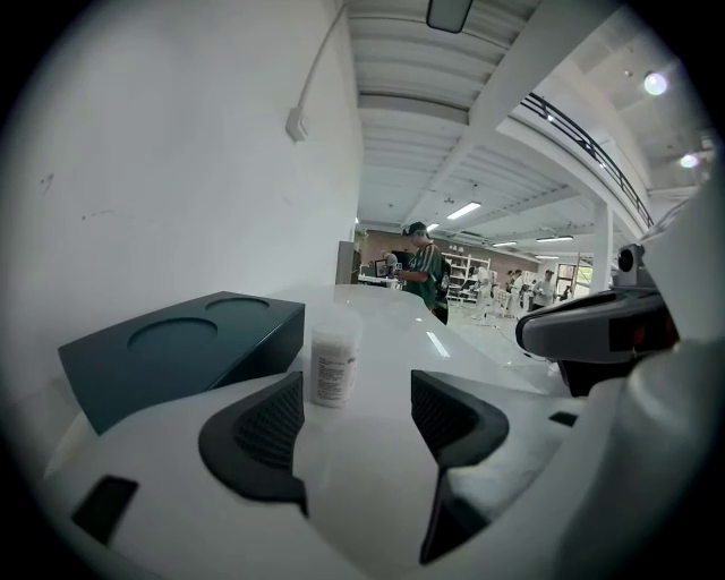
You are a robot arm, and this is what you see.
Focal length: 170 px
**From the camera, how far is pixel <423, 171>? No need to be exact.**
roughly 2.5 m

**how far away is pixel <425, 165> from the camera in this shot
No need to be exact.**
roughly 2.3 m

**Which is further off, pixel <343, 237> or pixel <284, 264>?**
pixel <343, 237>

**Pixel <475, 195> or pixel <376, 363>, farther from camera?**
pixel <475, 195>

